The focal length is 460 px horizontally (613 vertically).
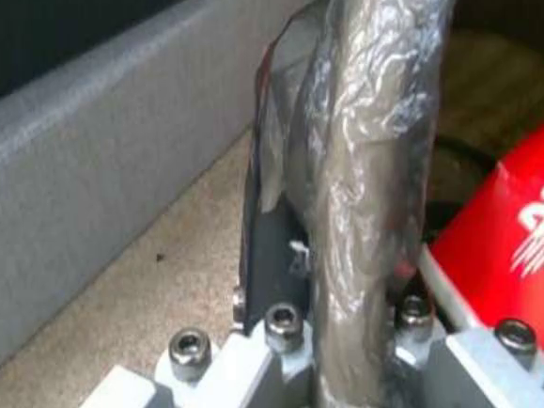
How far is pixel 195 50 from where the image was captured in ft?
1.458

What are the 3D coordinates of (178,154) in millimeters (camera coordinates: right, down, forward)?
(-101, -40, 490)

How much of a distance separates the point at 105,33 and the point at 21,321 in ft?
0.728

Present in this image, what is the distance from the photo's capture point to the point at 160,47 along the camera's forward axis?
410 millimetres

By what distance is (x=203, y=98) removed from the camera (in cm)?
48.1

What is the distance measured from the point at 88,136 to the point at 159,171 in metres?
0.098

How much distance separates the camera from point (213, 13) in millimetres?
442

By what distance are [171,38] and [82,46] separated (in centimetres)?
8.0

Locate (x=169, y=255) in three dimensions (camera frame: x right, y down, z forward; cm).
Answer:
(-11.1, 4.1, 49.0)

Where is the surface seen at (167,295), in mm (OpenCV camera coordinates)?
(-107, 71, 466)

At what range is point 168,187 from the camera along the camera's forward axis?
50.0 cm

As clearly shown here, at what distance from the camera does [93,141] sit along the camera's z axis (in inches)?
15.61

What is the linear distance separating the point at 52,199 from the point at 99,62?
0.322 feet

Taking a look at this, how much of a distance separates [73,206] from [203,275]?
0.137 metres

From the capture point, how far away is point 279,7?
1.692ft

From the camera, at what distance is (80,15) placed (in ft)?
1.165

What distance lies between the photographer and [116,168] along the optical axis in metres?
0.431

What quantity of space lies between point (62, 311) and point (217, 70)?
9.75 inches
